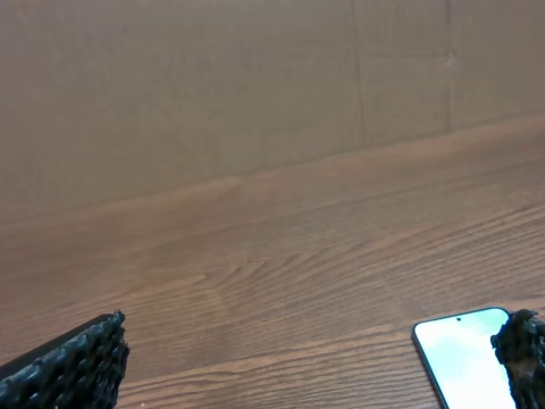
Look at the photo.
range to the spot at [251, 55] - 21.7 inches
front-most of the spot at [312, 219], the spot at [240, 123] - the spot at [312, 219]
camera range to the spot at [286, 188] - 21.6 inches
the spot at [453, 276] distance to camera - 12.7 inches
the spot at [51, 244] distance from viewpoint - 21.6 inches
